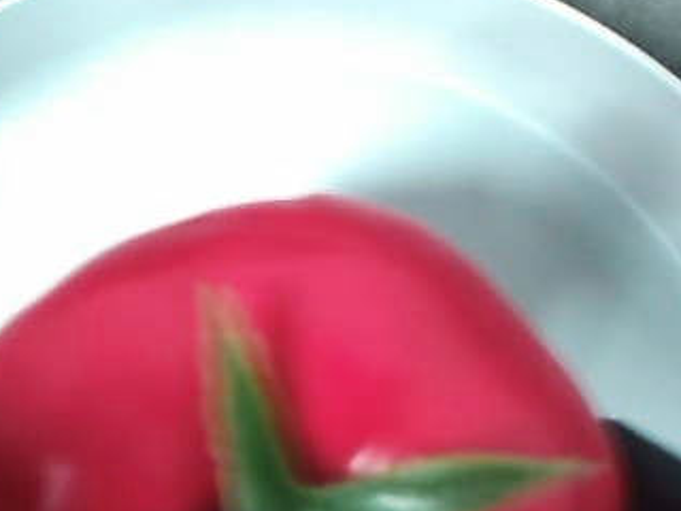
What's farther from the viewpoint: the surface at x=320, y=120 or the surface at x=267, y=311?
the surface at x=320, y=120
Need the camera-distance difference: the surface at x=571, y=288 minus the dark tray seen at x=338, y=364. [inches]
not in view
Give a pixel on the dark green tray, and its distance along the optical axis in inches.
not in view
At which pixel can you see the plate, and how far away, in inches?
x=201, y=54, 6.2 inches
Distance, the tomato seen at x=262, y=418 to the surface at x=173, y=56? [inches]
3.4 inches
